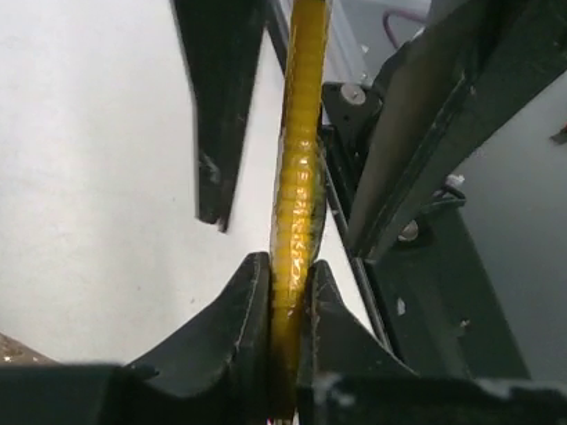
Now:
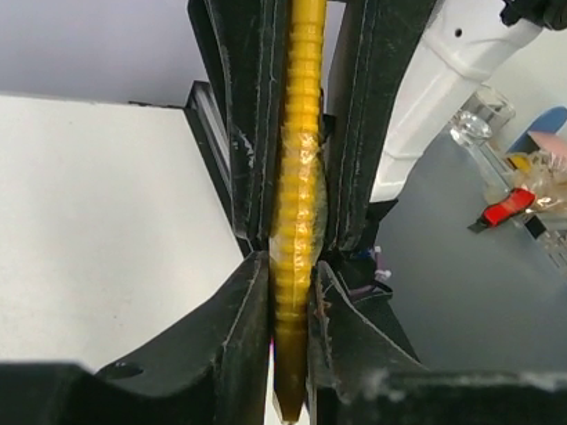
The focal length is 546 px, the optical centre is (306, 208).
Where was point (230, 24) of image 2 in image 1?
moved
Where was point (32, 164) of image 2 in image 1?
[90, 30]
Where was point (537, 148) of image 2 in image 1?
out of view
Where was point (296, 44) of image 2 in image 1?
moved
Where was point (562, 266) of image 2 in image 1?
out of view
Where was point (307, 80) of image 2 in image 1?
moved
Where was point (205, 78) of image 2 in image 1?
out of view
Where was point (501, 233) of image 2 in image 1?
out of view
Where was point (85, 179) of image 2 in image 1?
[145, 51]
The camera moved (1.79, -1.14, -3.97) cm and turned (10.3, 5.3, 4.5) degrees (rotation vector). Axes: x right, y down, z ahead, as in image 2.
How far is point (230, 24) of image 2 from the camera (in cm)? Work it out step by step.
Same point in image 1: it moved, so can't triangulate
Depth by eye ≈ 10.8 cm
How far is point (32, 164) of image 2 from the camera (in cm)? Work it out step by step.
Same point in image 1: (90, 30)
Lens distortion: small
Without the rotation = (90, 30) rotated by (-10.3, -5.3, -4.5) degrees = (29, 148)
Parallax in y = 148 - 164 = -16 px
Pixels from centre = 148 - 208 = -60 px
Depth = (focal length * move down - pixels from centre * move ahead) / parallax = (546 * (-1.14) - (-60) * (-3.97)) / (-16) = (-622.44 - 238.2) / (-16) = -860.64 / (-16) = 53.8 cm
